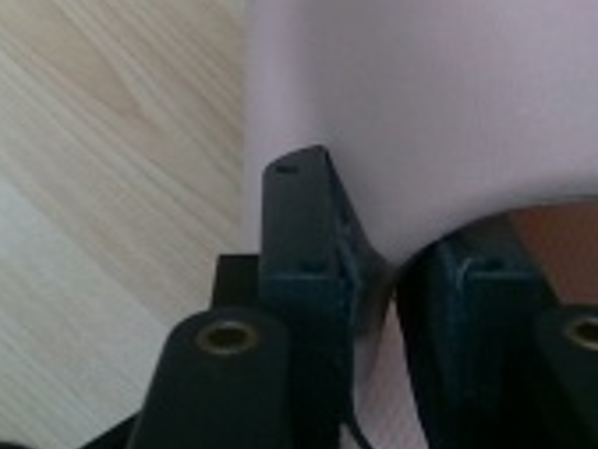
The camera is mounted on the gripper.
Of the two, the spot at (543, 358) and the spot at (51, 210), which one is farther back? -> the spot at (51, 210)
Of the two, the spot at (465, 327) and the spot at (5, 26), which one is farther back? -> the spot at (5, 26)
Of the two, the spot at (196, 397) and the spot at (51, 291), which one is farther back? -> the spot at (51, 291)
What distance is the spot at (30, 58) from the camera at? -> approx. 8.6 inches
How far off is the spot at (543, 358) from the spot at (30, 58)? -> approx. 7.5 inches
distance from the spot at (465, 327) to the spot at (196, 397)? -> approx. 1.1 inches
